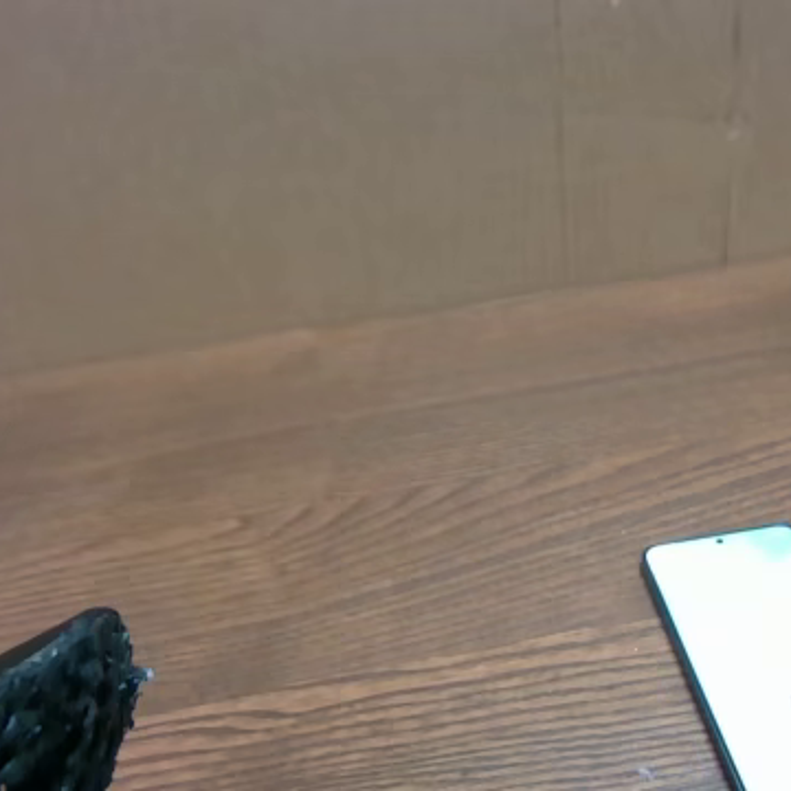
Only counting the approach direction, the phone at 748,589 is forward of the fingertip plane by 16.7 centimetres.
The arm's lateral step to align the jaws with the phone at 748,589 is 11.4 centimetres to the right.
